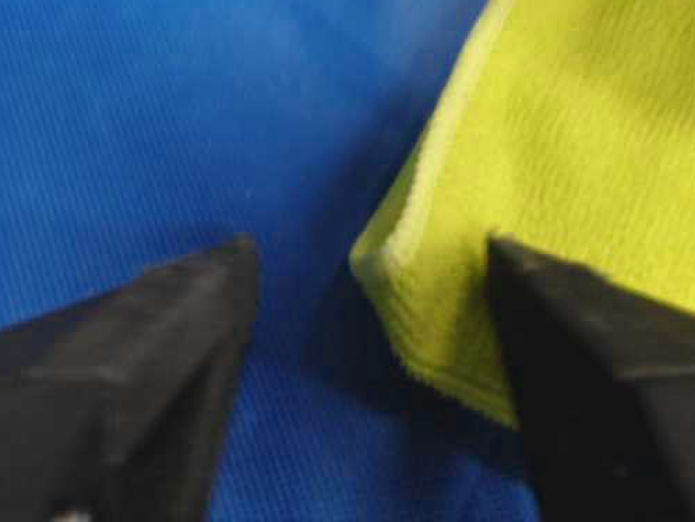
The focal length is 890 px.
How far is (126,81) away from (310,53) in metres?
0.039

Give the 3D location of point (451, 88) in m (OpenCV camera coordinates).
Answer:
(0.020, -0.034, 0.173)

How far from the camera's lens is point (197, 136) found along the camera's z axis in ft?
0.590

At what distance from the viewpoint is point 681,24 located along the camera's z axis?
189 millimetres

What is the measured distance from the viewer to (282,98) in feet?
0.604

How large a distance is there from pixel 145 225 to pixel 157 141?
0.018 m

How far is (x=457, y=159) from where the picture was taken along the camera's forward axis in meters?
0.179

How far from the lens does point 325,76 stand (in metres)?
0.187

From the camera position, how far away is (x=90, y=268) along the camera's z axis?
0.169 m

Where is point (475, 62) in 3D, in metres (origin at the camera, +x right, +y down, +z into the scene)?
(0.025, -0.039, 0.174)

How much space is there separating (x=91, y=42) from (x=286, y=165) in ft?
0.165

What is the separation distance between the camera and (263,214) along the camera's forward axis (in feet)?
0.574

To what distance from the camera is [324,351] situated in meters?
0.166

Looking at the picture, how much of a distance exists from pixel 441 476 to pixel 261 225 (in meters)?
0.058

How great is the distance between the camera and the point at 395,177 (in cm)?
17.8

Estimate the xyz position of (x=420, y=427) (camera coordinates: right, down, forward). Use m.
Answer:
(0.013, 0.030, 0.162)

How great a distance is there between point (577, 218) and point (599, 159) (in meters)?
0.013

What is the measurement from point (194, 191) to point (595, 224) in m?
0.080
